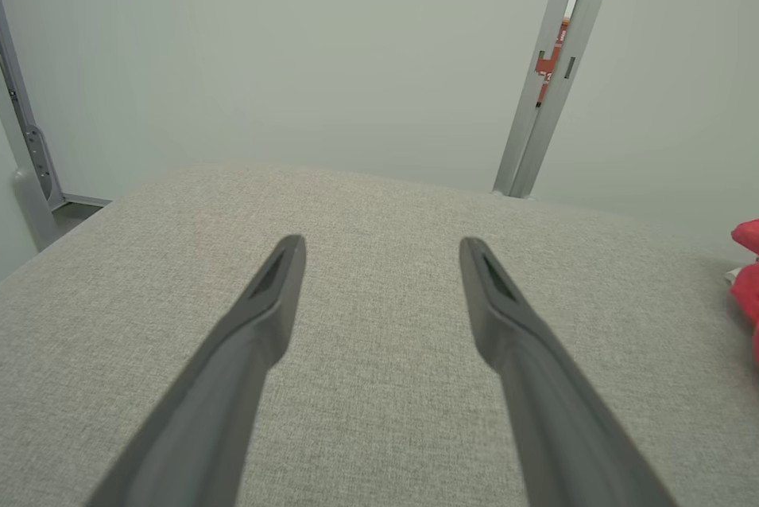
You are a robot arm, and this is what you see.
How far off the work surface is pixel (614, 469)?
14.5 centimeters
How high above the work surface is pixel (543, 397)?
14.2 centimeters
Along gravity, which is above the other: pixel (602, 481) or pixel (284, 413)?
pixel (602, 481)
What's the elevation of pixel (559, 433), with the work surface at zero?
14.2 centimeters
